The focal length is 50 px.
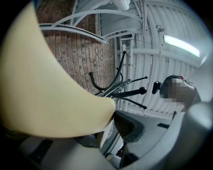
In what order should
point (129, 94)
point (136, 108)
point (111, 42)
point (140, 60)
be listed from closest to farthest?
1. point (129, 94)
2. point (111, 42)
3. point (140, 60)
4. point (136, 108)

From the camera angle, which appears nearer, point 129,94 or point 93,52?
point 129,94

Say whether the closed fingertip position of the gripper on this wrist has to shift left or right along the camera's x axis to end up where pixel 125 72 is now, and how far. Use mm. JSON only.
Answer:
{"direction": "right", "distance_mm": 444}

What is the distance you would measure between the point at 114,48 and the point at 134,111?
8.059 feet

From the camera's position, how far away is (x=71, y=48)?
393mm

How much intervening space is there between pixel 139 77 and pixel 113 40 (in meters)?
1.295

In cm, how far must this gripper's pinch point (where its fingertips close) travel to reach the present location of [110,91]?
8.8

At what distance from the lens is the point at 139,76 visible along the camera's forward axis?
138.3 cm

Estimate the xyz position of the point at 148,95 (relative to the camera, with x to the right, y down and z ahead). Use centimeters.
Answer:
(137.0, 33.8, 139.7)

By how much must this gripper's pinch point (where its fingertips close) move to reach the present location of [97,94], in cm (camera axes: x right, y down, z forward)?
(-3.9, -2.6, 5.1)

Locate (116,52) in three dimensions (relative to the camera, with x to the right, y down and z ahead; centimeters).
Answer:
(24.3, -92.3, 124.2)

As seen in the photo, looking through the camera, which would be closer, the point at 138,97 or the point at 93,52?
the point at 93,52

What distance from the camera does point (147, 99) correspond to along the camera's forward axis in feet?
4.782

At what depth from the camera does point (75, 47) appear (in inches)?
16.82

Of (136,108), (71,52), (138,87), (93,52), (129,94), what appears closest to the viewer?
(129,94)

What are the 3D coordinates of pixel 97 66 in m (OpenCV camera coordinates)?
(-0.167, -0.314, 0.785)

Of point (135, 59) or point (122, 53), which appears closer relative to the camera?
point (122, 53)

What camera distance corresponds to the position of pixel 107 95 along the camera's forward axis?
167mm

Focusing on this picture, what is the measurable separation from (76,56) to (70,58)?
7.6 cm

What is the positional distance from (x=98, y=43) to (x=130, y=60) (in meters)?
0.756

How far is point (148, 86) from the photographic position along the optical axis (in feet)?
4.338

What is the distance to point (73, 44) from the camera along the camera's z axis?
0.394 meters

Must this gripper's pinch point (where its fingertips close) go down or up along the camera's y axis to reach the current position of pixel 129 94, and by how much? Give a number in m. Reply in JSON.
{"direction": "up", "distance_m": 0.028}

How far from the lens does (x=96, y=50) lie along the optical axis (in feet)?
2.268

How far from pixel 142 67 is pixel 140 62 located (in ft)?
0.495

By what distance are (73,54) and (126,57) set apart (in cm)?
133.1

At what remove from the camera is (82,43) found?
478 millimetres
